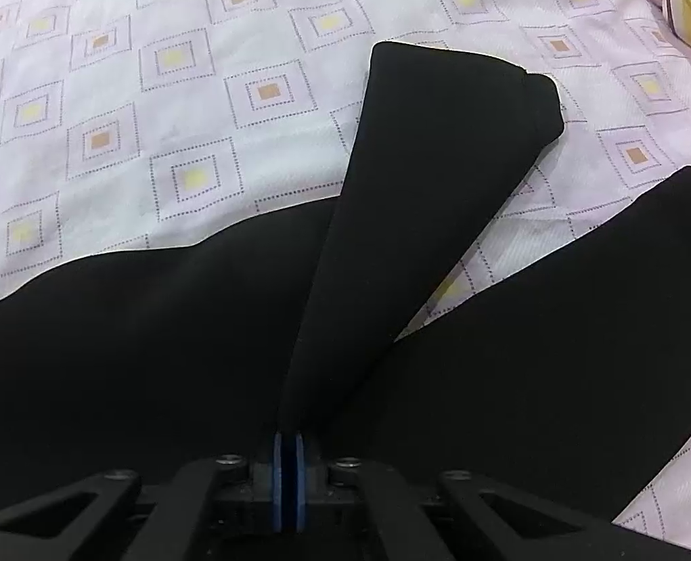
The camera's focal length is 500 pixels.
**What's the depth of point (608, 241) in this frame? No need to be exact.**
I'd say 21 centimeters.

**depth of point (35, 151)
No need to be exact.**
It's about 21 centimeters away.

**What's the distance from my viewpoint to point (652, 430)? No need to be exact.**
That's 18 centimeters.

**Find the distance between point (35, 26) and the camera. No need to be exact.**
That's 25 centimeters.

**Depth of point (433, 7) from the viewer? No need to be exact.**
Point (433, 7) sits about 26 centimeters away.

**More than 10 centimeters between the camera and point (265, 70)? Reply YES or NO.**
YES

